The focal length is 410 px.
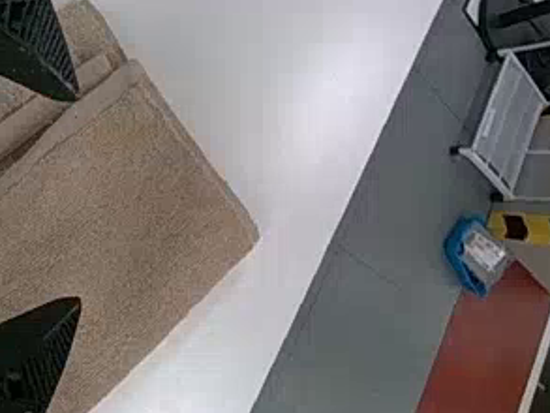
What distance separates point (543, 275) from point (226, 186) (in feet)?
8.003

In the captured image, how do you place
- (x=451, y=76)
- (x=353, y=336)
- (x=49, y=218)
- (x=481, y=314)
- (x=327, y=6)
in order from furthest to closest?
(x=481, y=314)
(x=451, y=76)
(x=353, y=336)
(x=327, y=6)
(x=49, y=218)

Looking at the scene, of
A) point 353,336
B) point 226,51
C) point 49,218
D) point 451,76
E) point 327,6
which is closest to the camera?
point 49,218

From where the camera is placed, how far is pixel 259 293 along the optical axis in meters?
0.358

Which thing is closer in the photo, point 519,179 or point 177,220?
point 177,220

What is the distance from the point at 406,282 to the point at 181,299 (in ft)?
5.256

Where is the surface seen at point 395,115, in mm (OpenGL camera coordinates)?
(467, 359, -1641)

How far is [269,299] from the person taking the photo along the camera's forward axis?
36.5cm

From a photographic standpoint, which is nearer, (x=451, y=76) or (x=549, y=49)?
(x=451, y=76)

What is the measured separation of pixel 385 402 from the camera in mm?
1714

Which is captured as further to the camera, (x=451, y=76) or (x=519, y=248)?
(x=519, y=248)

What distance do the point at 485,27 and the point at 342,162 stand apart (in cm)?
189.9

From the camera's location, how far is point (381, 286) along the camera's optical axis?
5.425ft

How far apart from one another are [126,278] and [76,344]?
0.048 meters

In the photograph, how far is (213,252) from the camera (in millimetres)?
280

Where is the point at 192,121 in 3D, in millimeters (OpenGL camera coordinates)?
(-65, 67, -312)

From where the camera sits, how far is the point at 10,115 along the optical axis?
21.3cm

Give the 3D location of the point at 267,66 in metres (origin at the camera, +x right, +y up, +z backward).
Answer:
(-0.007, 0.120, -0.346)

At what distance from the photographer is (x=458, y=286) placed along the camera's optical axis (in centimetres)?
193.9

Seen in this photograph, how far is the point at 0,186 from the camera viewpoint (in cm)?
20.2

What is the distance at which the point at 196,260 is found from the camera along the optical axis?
0.897ft

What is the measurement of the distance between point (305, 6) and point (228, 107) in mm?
124

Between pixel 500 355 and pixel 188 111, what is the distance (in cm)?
239.3
